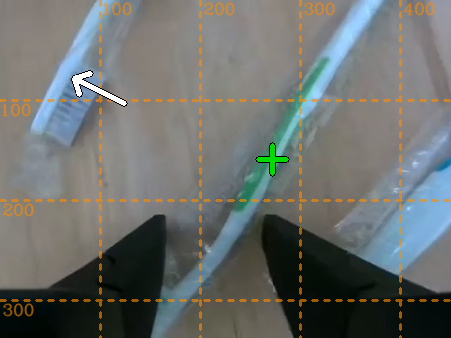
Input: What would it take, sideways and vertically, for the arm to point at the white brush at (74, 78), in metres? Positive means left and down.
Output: [0.048, -0.050]
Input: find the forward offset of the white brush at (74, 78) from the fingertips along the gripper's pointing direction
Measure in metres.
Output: 0.013
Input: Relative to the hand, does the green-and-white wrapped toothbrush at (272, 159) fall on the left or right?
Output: right
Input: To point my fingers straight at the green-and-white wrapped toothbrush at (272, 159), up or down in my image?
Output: up
